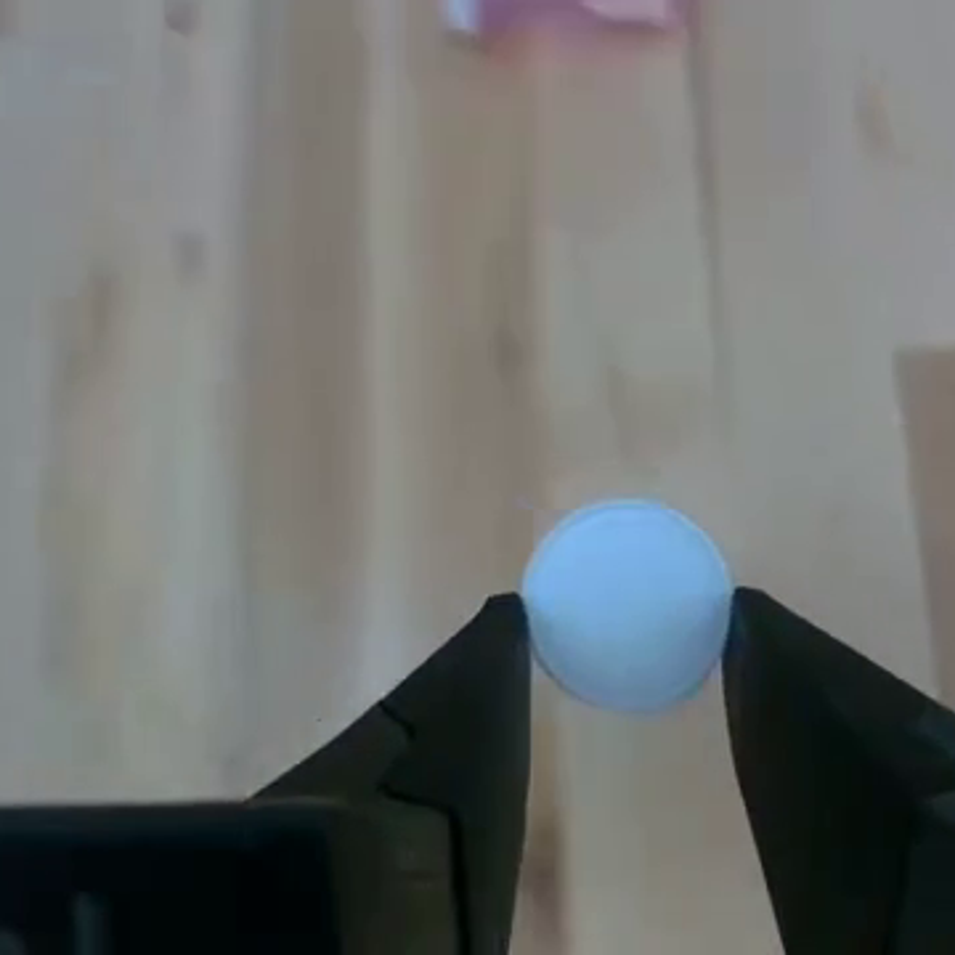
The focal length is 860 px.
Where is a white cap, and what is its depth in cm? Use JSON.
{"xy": [624, 582], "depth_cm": 10.5}
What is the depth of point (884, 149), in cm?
22.4
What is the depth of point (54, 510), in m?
0.221
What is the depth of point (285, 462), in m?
0.219
